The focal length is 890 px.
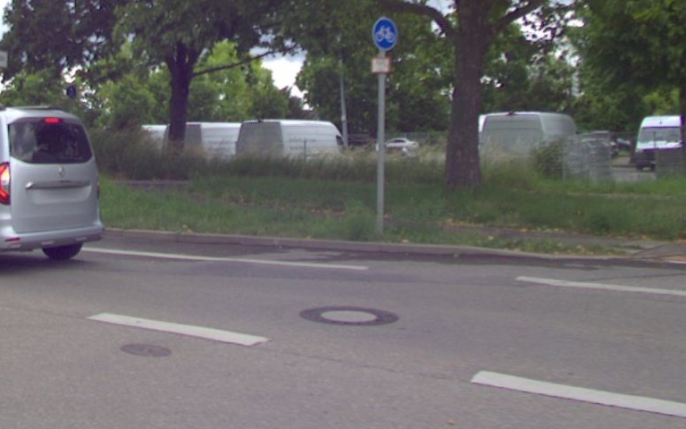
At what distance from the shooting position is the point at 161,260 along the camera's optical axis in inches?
434

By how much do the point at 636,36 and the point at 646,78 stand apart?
1423 millimetres

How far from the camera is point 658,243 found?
12.9m

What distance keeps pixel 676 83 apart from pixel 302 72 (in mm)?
32236

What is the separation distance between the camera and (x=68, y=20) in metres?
23.2

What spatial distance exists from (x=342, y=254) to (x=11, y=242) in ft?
15.2

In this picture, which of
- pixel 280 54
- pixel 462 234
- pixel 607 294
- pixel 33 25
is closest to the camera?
pixel 607 294

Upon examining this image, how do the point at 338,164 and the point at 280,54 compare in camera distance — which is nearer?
the point at 338,164

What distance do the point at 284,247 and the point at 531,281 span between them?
3627 mm

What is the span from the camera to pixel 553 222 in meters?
14.1

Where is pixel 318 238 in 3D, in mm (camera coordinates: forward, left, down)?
(12319, 361, 305)

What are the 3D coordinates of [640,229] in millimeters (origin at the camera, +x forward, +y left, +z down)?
(13365, -3859, 145)

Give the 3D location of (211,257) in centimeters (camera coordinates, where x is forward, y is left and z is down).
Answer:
(1133, 166, 55)

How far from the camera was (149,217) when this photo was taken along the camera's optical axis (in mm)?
14134

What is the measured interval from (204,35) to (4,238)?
921 cm

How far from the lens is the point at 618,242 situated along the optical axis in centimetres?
1286

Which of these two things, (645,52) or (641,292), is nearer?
(641,292)

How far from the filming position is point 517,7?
1840cm

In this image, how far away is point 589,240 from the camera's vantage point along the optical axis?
13.0 metres

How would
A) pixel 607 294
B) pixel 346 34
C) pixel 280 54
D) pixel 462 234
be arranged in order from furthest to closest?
pixel 280 54 > pixel 346 34 > pixel 462 234 > pixel 607 294

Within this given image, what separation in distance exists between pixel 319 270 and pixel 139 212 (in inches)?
203

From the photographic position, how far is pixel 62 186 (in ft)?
30.8

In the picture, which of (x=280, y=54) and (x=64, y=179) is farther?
(x=280, y=54)
